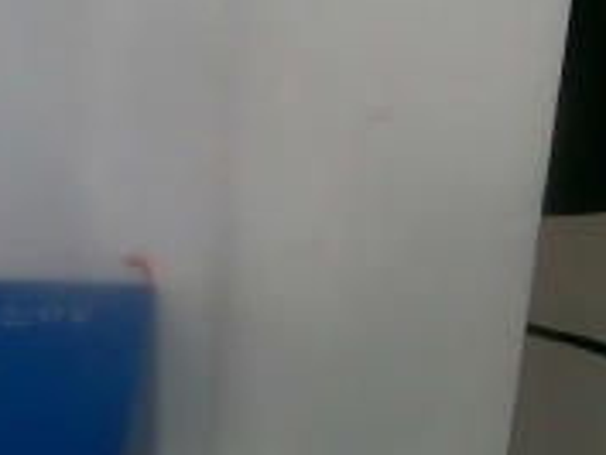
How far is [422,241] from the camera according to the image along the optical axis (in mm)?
282

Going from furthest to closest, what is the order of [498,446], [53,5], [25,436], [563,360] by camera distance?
[563,360] > [498,446] > [53,5] > [25,436]

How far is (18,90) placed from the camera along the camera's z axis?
24.6cm

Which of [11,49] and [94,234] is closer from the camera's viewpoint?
[11,49]

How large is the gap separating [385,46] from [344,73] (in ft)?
0.054

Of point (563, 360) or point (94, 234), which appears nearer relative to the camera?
point (94, 234)

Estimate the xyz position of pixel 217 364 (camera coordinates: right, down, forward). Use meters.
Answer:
(-0.034, 0.053, 0.290)

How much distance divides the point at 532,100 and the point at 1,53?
0.184 meters

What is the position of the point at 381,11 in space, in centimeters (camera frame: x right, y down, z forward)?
(2.6, -7.3, 25.3)

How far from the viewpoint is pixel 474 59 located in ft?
0.859

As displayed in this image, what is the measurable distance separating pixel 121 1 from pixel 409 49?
9.9cm

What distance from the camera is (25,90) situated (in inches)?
9.69

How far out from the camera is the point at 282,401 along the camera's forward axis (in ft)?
0.980

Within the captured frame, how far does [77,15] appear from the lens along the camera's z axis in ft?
0.787

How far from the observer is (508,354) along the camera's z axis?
302 millimetres

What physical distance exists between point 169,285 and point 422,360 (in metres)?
0.102

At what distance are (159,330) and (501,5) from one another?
6.61 inches

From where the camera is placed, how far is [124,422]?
7.66 inches

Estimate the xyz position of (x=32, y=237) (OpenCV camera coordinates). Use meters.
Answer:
(-0.100, 0.004, 0.264)

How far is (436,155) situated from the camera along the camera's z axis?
0.272 m

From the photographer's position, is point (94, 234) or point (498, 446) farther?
point (498, 446)

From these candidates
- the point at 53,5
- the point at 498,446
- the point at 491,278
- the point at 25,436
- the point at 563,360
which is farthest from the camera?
the point at 563,360
